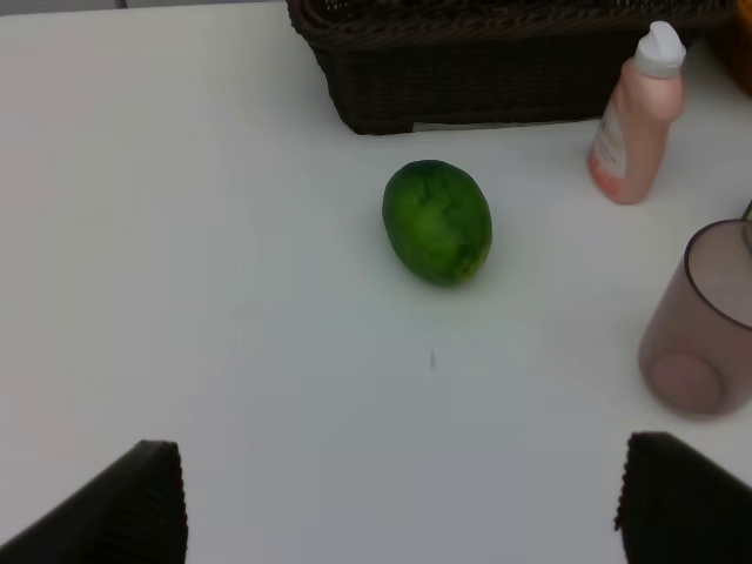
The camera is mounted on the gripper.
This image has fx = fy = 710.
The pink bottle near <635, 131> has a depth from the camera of 17.6 in.
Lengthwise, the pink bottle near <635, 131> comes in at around 4.6 in.
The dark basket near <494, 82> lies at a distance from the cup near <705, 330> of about 9.4 in.
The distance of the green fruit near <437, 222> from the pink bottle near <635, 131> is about 5.5 in.
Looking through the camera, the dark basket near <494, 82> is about 19.5 in away.
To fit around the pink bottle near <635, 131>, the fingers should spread 1.6 in.
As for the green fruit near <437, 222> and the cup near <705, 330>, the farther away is the green fruit.
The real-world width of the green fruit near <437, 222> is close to 2.5 in.
